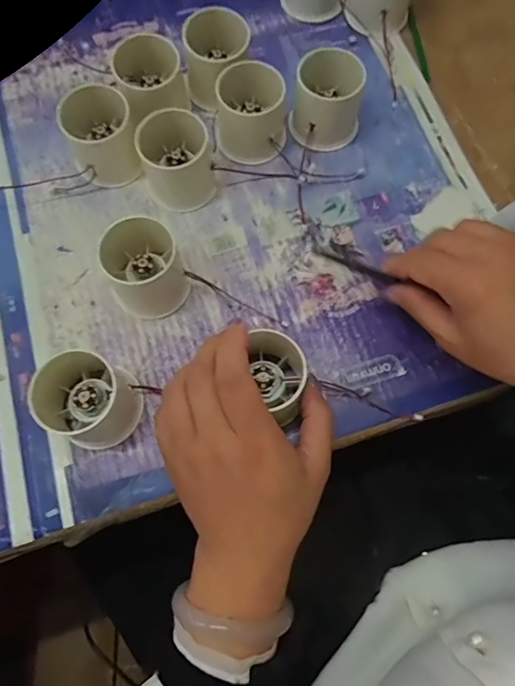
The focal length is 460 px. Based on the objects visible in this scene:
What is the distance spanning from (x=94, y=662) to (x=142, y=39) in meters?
0.83

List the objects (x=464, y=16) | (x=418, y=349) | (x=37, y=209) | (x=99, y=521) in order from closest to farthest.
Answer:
(x=99, y=521) < (x=418, y=349) < (x=37, y=209) < (x=464, y=16)

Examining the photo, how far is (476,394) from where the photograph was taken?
0.30m

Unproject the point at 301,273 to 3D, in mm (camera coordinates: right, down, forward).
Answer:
(33, -52, 343)

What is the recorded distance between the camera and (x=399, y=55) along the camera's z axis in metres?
0.40

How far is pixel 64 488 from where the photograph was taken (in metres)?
0.30

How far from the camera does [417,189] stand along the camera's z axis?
1.201 feet

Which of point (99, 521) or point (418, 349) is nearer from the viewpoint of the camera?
point (99, 521)

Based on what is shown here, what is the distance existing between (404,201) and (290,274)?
112mm

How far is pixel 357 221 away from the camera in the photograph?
0.36m

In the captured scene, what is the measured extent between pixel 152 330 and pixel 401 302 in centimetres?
17.4

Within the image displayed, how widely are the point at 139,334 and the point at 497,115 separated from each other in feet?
1.15

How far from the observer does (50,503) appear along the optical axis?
0.961 feet

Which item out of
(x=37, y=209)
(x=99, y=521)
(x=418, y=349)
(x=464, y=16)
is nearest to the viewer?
(x=99, y=521)

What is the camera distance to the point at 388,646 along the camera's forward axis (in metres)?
0.29

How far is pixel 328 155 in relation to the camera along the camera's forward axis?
1.232 feet

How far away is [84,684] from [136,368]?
25.51 inches

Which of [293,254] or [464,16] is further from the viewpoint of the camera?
[464,16]

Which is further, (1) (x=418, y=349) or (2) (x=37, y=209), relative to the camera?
(2) (x=37, y=209)

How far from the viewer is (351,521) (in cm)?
33.8

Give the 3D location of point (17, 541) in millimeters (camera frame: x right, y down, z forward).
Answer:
(-149, 123, 285)

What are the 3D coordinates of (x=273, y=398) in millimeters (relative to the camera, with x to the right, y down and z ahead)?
(10, 35, 295)

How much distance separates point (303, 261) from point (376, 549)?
215mm
